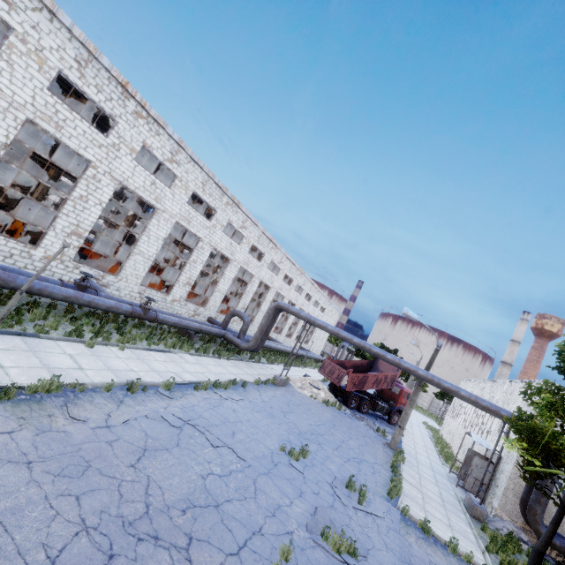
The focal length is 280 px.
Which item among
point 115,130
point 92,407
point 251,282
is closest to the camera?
point 92,407

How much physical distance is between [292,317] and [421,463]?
2619 centimetres

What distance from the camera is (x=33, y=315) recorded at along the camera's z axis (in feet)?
35.3

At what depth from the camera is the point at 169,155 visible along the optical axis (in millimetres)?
17781

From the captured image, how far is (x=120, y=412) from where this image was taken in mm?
7641

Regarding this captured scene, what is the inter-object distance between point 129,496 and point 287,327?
123 ft

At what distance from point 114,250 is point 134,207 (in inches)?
234

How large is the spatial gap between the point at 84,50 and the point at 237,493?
60.6ft

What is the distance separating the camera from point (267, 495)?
7.48m

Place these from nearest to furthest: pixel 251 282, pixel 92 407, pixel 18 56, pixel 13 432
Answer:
pixel 13 432, pixel 92 407, pixel 18 56, pixel 251 282

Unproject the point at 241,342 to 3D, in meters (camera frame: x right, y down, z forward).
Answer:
(-3.12, 4.53, 21.45)

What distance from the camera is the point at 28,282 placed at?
901 cm

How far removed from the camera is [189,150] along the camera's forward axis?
60.7ft

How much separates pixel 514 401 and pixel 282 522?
772 inches

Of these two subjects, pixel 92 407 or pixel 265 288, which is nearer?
pixel 92 407

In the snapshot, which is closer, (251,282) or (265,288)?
(251,282)

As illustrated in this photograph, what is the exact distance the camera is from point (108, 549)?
4.34 meters

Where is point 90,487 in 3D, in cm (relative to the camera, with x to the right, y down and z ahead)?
(-352, 376, 518)

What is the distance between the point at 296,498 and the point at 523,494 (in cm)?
1388

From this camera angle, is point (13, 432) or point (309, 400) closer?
point (13, 432)

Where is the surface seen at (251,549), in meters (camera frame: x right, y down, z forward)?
(-0.62, 5.31, 5.62)

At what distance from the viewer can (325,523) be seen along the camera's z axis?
7430 millimetres

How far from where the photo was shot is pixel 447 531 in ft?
35.4
